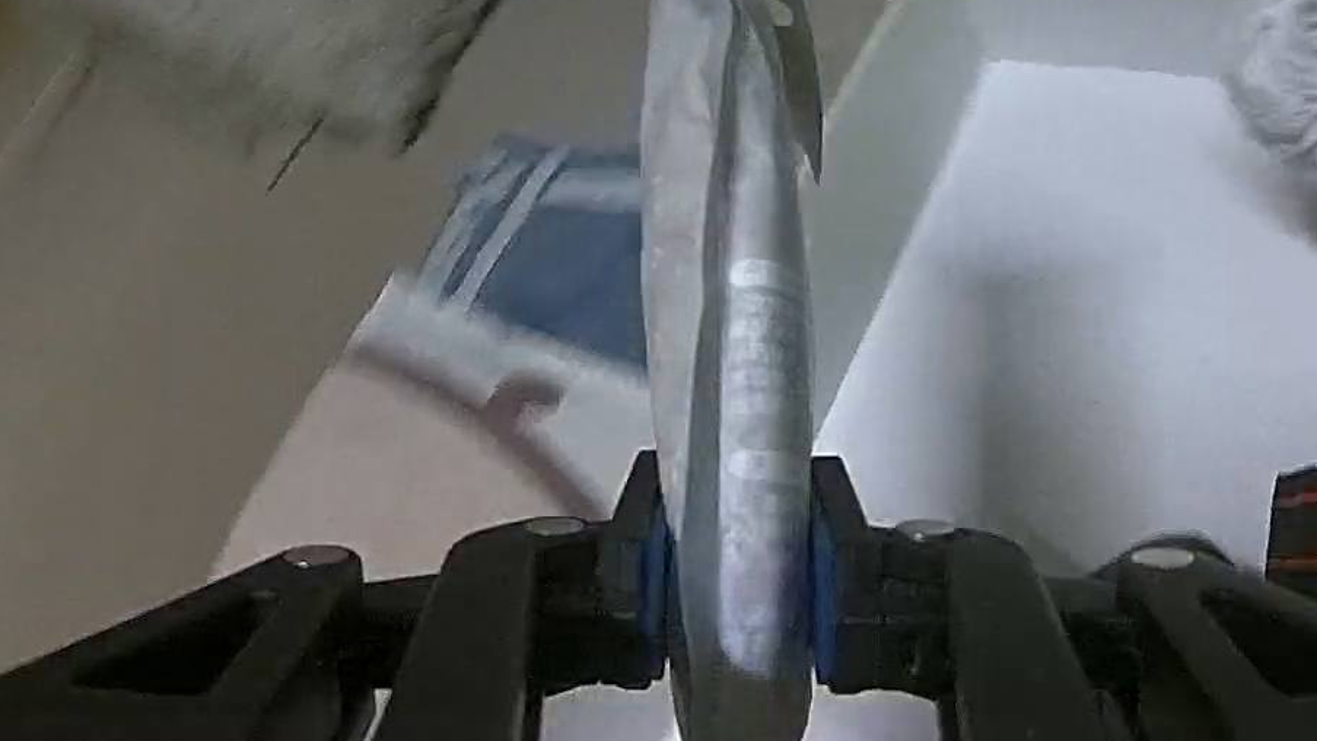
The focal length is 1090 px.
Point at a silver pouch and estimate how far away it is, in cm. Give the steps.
Position in the image: (735, 270)
Opposite edges: (645, 305), (808, 308)
Span in the image = sqrt((808 - 645)^2 + (308 - 305)^2) = 163 px
True span ≈ 1.9 cm
Depth = focal length * true span / span in the image = 1090 * 1.9 / 163 = 12.7 cm
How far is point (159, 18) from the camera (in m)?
0.53
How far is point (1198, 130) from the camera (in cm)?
28.3
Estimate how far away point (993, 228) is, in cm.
29.6
